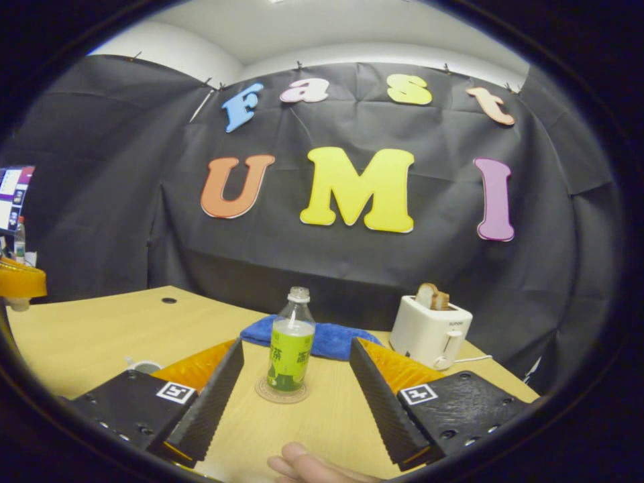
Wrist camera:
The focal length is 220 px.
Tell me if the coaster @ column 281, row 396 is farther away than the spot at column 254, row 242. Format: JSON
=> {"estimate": false}
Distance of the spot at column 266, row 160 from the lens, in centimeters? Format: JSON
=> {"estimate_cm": 79.0}
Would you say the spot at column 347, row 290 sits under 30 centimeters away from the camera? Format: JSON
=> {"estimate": false}
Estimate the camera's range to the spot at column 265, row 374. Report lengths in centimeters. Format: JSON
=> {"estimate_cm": 31.0}
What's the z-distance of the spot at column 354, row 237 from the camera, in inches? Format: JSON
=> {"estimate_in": 26.3}
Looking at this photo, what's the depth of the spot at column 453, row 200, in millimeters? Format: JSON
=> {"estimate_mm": 579}
